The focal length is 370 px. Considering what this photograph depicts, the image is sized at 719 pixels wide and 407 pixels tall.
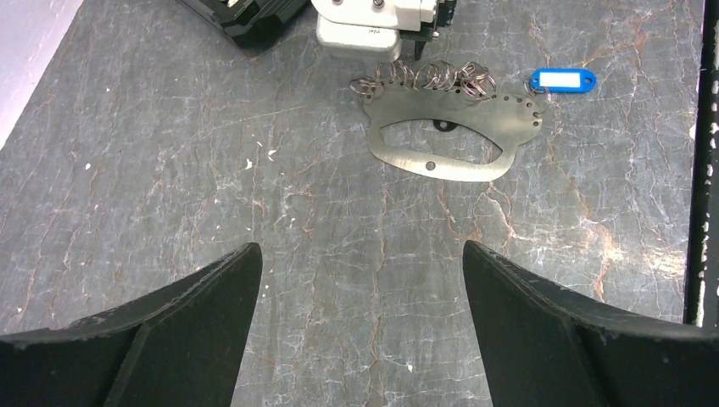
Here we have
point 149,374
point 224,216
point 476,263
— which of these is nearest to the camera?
point 149,374

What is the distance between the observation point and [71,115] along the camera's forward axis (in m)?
0.434

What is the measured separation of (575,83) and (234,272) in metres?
0.295

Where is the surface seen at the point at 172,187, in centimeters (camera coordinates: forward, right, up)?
(36.3, -19.2, 1.7)

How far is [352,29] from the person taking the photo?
0.576 feet

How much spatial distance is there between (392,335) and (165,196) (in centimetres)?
25.9

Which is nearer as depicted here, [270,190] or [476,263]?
[476,263]

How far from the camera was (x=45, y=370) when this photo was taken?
50 millimetres

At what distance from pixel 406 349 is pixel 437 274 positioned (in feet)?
0.194

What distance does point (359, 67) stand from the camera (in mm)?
351

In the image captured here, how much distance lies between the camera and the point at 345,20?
0.173m

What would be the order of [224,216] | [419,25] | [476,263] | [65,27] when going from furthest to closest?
[65,27]
[224,216]
[419,25]
[476,263]

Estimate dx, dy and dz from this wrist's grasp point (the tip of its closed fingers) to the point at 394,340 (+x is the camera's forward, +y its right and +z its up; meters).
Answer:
(0.121, 0.024, -0.082)

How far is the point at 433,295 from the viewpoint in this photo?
27.3cm

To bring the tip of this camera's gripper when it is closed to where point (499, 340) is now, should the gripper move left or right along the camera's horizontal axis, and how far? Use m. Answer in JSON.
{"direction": "right", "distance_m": 0.043}

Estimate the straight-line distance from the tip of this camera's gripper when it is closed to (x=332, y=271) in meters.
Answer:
0.154

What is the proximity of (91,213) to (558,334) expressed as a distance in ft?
1.467

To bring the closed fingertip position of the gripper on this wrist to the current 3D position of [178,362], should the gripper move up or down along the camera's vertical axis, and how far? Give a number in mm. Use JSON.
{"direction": "down", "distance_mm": 18}

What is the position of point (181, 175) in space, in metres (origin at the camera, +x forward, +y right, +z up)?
(0.365, -0.183, 0.029)

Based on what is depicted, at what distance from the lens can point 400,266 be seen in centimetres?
28.5

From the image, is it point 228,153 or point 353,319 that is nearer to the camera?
point 353,319

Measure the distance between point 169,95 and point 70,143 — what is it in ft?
0.444

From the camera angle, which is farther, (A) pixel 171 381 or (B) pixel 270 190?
(B) pixel 270 190

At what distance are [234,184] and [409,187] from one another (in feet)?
0.546

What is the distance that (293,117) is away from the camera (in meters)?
0.353

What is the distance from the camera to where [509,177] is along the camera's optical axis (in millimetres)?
285

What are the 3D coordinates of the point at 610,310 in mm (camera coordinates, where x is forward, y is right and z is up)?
(81, 55, -24)
